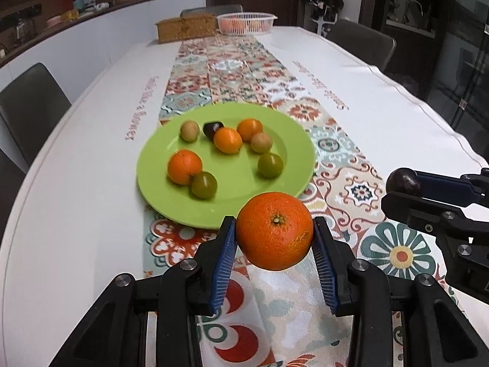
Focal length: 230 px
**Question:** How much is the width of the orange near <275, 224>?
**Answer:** About 3.8 cm, judging by the image.

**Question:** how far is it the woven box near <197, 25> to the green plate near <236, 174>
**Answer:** My estimate is 82.6 cm.

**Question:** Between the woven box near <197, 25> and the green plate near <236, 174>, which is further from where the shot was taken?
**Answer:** The woven box is farther.

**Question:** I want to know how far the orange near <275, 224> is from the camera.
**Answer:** It's roughly 10.3 cm from the lens.

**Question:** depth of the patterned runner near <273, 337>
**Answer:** Estimated at 14.1 cm.

